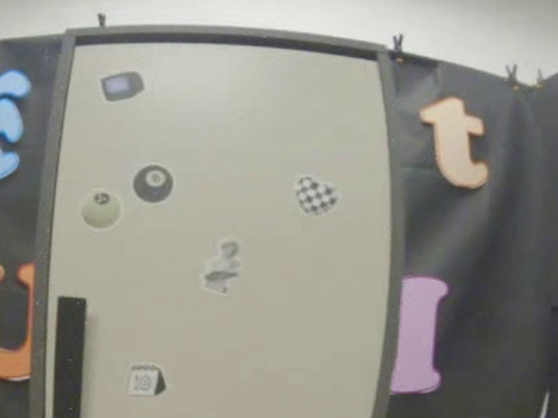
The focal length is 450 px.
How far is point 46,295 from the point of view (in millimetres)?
414

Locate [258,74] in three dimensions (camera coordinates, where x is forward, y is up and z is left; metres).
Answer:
(0.511, 0.181, 0.014)

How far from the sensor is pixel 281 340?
0.450 metres

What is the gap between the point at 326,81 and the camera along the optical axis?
1.715 ft

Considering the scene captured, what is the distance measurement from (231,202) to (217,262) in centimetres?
7.4

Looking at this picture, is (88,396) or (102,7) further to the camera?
(102,7)

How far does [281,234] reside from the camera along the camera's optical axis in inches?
18.60

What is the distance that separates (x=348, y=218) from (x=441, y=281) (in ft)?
2.452

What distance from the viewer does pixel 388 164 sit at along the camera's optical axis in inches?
20.08

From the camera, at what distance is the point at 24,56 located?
1.054 metres

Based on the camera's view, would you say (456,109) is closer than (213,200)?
No

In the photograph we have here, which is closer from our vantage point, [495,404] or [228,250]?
[228,250]

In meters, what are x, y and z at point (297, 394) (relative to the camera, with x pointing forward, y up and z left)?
(0.440, -0.220, -0.028)

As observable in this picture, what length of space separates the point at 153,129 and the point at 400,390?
0.946 m

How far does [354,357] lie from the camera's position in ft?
1.507

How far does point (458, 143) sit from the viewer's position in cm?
121.0

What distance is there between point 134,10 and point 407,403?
1.506 m
